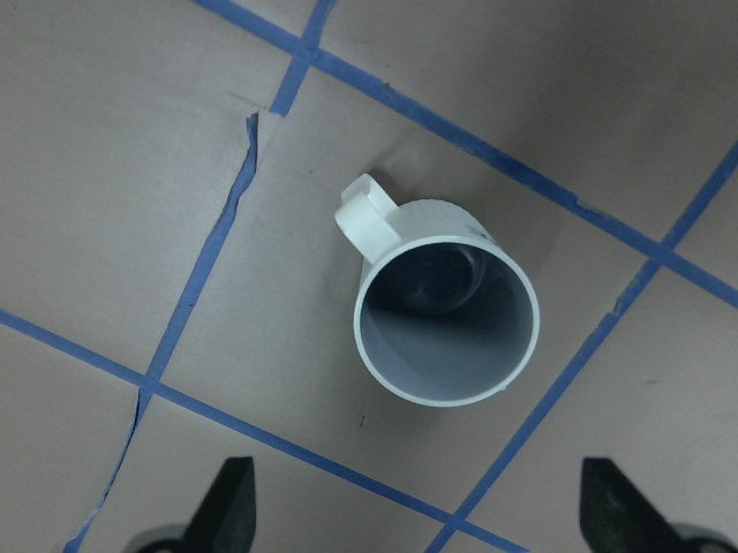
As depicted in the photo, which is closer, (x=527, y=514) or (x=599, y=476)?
(x=599, y=476)

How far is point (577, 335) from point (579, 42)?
0.582ft

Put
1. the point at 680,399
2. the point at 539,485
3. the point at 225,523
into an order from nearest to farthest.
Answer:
1. the point at 225,523
2. the point at 680,399
3. the point at 539,485

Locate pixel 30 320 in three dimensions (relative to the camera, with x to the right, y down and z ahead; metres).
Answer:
(-0.224, 0.030, 0.346)

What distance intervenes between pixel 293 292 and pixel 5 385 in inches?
8.36

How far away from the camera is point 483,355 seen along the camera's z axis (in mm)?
281

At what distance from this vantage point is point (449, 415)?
0.369 metres

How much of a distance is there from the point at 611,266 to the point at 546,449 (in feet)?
0.458

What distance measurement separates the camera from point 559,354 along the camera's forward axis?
1.155 feet

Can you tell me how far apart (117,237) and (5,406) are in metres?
0.156

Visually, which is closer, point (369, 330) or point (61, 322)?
point (369, 330)

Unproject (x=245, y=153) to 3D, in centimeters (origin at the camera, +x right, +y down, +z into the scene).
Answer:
(-7.5, -7.1, 30.9)

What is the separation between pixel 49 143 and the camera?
30.8cm

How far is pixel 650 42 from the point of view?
28.8cm

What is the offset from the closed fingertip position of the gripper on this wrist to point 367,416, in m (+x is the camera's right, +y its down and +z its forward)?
(-0.017, 0.039, 0.209)

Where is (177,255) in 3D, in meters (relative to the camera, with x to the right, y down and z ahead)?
(-0.122, -0.013, 0.330)

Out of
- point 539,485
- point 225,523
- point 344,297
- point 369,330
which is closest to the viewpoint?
point 225,523

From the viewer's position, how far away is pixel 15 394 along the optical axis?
0.365 m

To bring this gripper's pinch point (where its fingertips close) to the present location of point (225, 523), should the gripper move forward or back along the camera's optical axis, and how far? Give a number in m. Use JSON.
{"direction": "back", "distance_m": 0.043}

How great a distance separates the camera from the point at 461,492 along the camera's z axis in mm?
391

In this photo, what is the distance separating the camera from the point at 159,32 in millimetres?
288

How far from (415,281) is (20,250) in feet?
0.808

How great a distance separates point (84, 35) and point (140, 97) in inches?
1.63

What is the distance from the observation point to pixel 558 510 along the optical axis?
1.298 feet

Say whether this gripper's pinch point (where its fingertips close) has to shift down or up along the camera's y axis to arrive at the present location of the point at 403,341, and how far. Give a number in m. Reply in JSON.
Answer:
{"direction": "up", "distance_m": 0.021}

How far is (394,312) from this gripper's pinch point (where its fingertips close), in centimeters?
17.2
